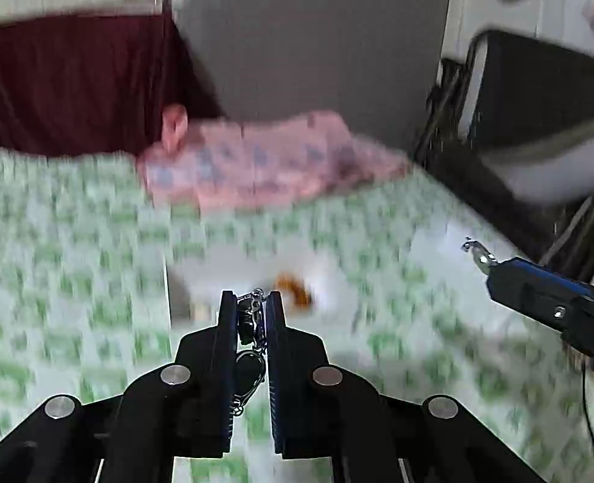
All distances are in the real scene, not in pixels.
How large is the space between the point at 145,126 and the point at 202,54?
0.929ft

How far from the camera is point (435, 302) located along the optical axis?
0.45 m

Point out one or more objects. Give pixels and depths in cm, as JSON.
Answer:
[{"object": "green checked table", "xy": [37, 281], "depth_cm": 35.9}]

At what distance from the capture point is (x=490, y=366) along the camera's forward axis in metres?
0.36

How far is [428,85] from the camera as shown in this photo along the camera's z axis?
1.01 m

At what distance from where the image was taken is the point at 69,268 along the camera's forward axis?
390 mm

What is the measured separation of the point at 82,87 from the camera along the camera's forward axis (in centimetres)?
56.8

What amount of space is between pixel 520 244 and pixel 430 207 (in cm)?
23.2

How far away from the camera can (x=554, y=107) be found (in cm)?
62.9

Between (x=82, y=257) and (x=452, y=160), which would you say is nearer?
(x=82, y=257)

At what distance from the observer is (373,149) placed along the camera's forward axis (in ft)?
2.71

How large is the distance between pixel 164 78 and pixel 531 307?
2.184 ft

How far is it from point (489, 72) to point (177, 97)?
76.9 cm

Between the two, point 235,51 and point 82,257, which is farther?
point 235,51

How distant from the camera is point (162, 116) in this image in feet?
2.12

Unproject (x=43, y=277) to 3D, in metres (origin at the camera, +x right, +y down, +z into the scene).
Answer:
(-0.296, 0.049, 0.368)

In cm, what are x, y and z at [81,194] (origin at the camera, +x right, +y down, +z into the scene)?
(-34.4, -7.1, 52.7)

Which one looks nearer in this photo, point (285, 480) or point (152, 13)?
point (285, 480)
